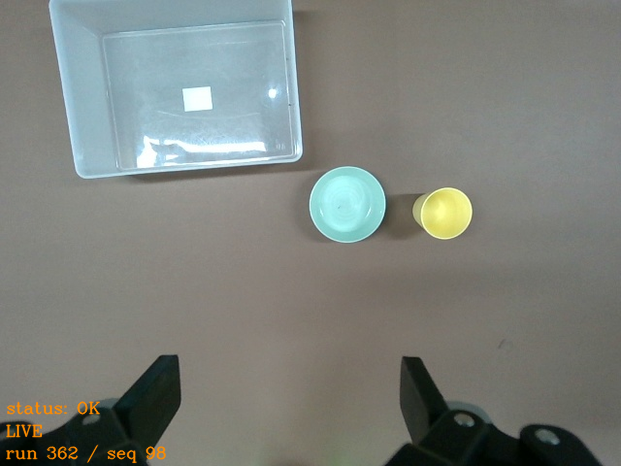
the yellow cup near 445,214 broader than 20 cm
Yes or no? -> No.
